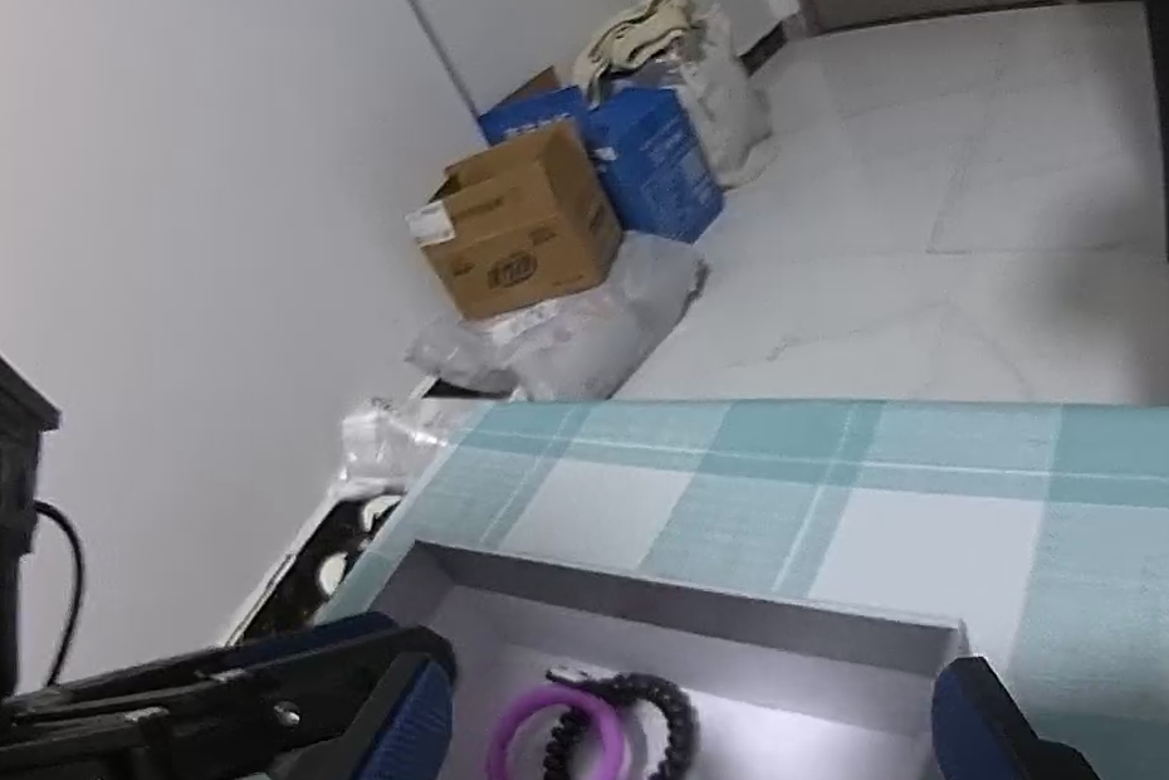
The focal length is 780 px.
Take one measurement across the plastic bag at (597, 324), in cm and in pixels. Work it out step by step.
Physical size ≈ 42.3 cm
Edges: (462, 385), (702, 277)
Size in the image = √((702 − 462)² + (385 − 277)²) = 263 px
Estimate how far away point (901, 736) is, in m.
0.199
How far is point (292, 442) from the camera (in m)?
1.054
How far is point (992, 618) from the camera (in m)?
0.217
